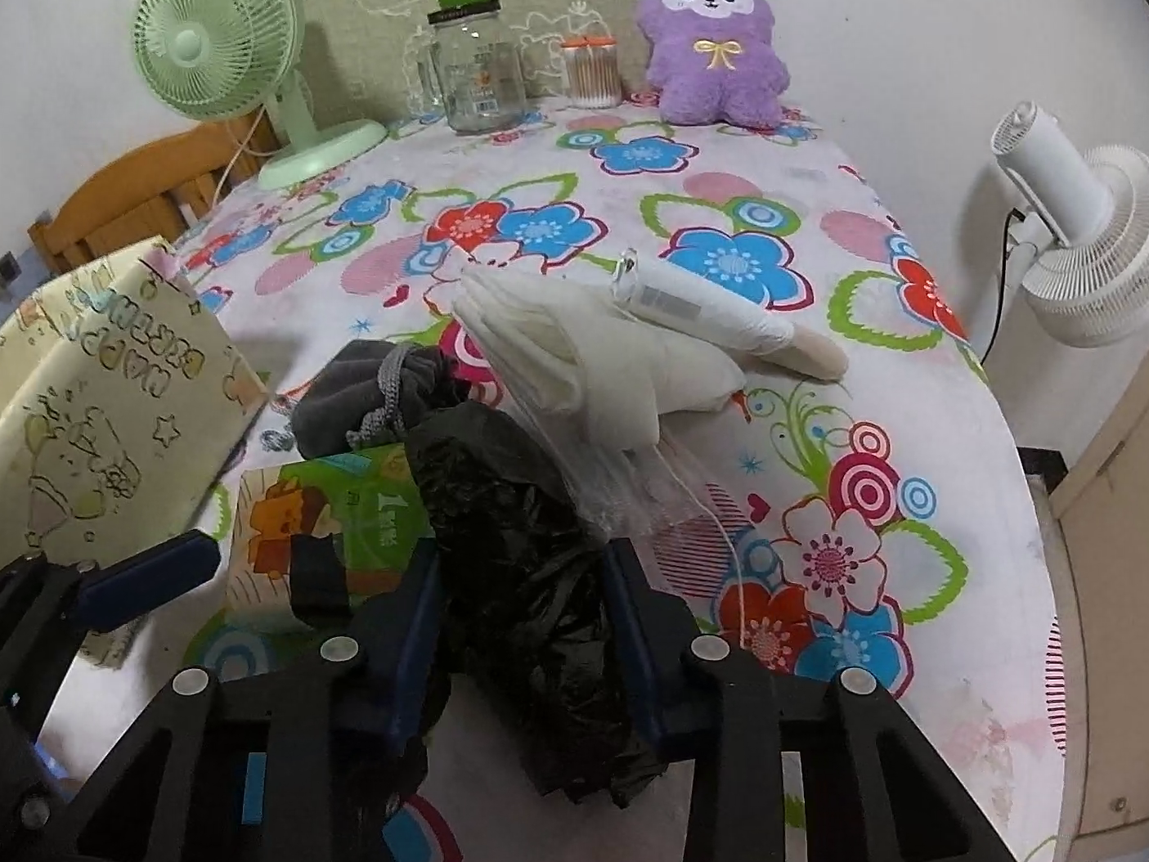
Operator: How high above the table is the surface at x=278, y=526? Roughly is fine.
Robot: 29 mm
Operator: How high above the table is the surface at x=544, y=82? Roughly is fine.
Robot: 20 mm
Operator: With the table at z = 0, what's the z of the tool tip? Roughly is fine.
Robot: 19 mm
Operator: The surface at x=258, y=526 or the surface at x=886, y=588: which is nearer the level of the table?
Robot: the surface at x=886, y=588
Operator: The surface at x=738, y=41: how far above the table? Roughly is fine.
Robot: 83 mm
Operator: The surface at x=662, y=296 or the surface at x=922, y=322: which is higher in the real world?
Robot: the surface at x=662, y=296
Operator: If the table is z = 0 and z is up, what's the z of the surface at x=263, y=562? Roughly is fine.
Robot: 27 mm
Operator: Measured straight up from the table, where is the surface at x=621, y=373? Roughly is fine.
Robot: 51 mm
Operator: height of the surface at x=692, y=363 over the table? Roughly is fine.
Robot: 34 mm
